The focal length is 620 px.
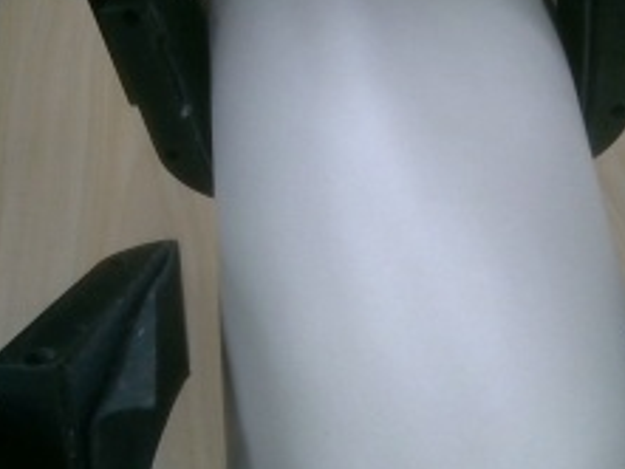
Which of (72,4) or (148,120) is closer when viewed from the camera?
(148,120)

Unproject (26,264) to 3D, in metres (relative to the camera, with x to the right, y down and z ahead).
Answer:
(-0.089, 0.009, 0.199)

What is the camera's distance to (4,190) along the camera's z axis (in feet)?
0.718

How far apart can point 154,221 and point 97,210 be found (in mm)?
20

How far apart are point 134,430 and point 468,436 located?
0.038 metres

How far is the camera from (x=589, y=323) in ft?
0.238

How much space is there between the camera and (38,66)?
26.1cm

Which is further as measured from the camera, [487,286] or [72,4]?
[72,4]

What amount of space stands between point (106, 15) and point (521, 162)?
66 mm

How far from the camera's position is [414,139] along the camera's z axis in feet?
0.255

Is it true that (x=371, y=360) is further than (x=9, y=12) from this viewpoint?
No

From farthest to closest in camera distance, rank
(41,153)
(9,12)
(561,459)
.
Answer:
1. (9,12)
2. (41,153)
3. (561,459)

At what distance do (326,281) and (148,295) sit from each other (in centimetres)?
2.4

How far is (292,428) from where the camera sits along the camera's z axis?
73 mm

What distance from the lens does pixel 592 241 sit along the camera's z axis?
7.6 centimetres

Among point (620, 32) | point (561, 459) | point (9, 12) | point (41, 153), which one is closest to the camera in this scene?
point (561, 459)

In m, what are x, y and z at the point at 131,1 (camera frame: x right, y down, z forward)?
(-0.027, -0.035, 0.095)

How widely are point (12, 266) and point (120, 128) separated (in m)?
0.066

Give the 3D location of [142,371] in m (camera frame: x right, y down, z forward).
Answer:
(-0.020, 0.017, 0.076)

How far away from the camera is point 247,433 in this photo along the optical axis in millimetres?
77

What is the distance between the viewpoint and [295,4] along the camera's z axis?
93mm

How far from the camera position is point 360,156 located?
78 mm
